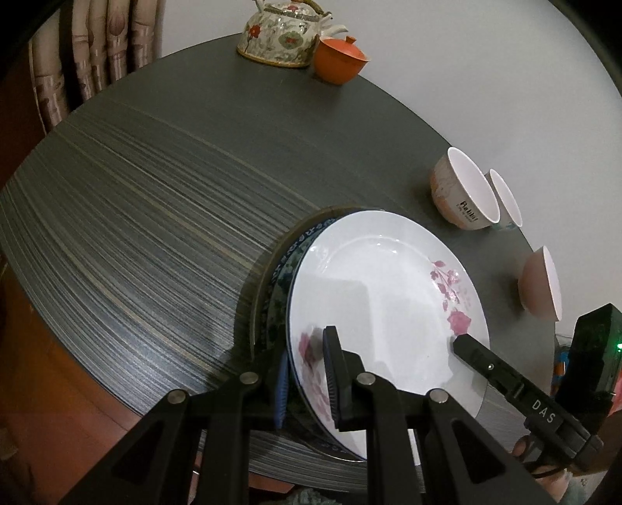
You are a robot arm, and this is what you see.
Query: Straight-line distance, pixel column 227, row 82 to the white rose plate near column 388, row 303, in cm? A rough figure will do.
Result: Approximately 31 cm.
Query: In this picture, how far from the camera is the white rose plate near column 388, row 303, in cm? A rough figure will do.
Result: Approximately 15 cm.
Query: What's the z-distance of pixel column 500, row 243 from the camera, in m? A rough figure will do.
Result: Approximately 0.34 m.
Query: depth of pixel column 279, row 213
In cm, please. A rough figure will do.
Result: Approximately 19 cm.
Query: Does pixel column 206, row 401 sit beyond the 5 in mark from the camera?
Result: No.
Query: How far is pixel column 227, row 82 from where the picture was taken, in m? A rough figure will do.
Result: Approximately 0.22 m.
